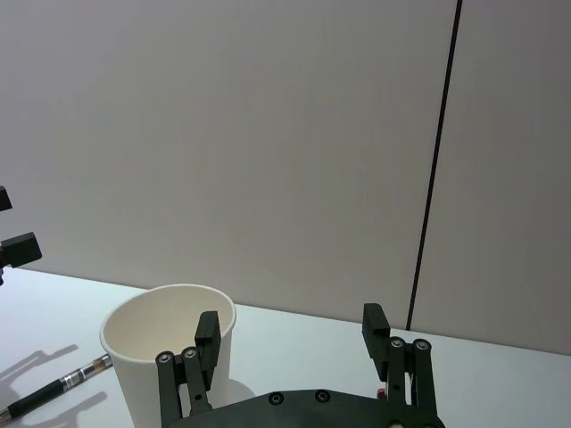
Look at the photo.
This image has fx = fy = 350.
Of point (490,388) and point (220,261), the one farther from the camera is point (220,261).
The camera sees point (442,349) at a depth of 389 millimetres.
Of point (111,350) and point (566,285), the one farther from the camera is point (566,285).
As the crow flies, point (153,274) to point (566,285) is 484 millimetres.
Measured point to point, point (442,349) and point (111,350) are 338 millimetres apart.
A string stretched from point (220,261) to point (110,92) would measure 240 millimetres.
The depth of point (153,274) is 482 millimetres.
